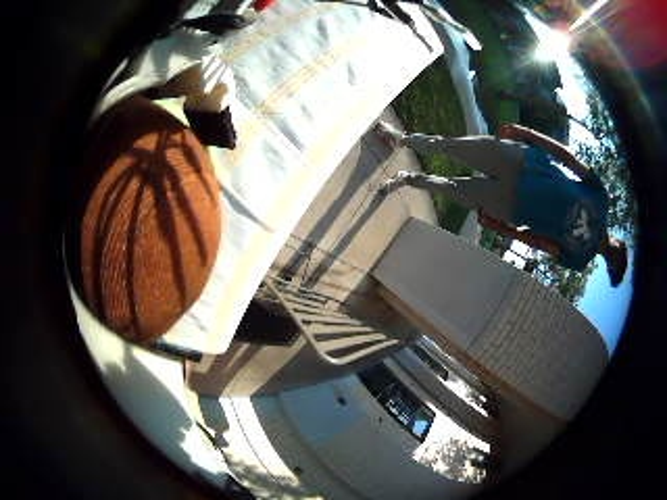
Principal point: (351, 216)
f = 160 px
<question>Could you tell me how far apart the spot at pixel (424,209) and the white cloth @ (311,94) really are? Roughly is fine. Answer in a sentence.</question>
<answer>The segment joining the spot at pixel (424,209) and the white cloth @ (311,94) has a length of 1.95 metres.</answer>
<question>how far behind the spot at pixel (276,273), depth-wise, is the spot at pixel (363,319)? Roughly is fine. Answer in a sentence.</question>
<answer>Compared with the spot at pixel (276,273), the spot at pixel (363,319) is farther from the lens by 1.07 metres.</answer>
<question>How far do you reckon the spot at pixel (276,273) is from the spot at pixel (428,132)? Roughly is fine. Answer in a sentence.</question>
<answer>The segment joining the spot at pixel (276,273) and the spot at pixel (428,132) has a length of 1.83 metres.</answer>
<question>How far does the white cloth @ (311,94) lie from the point of view of this shot? Roughly is fine. Answer in a sentence.</question>
<answer>Looking through the camera, the white cloth @ (311,94) is about 0.11 metres away.</answer>
<question>At what distance from the camera does the spot at pixel (244,294) appear? Roughly is fine. Answer in a sentence.</question>
<answer>In this image, the depth of the spot at pixel (244,294) is roughly 0.15 metres.</answer>
<question>How far away from the viewer does the spot at pixel (428,132) sit? Roughly is fine. Use a full sentence.</question>
<answer>The camera's distance to the spot at pixel (428,132) comes out to 1.29 metres.</answer>
<question>which of the spot at pixel (226,326) and the spot at pixel (424,209) does the camera see from farther away
Answer in a sentence.</question>
<answer>Of the spot at pixel (226,326) and the spot at pixel (424,209), the more remote from the camera is the spot at pixel (424,209).</answer>
<question>From the spot at pixel (226,326), how far is the spot at pixel (353,178)? Roughly is fine. Answer in a sentence.</question>
<answer>The spot at pixel (226,326) and the spot at pixel (353,178) are 1.04 metres apart.</answer>
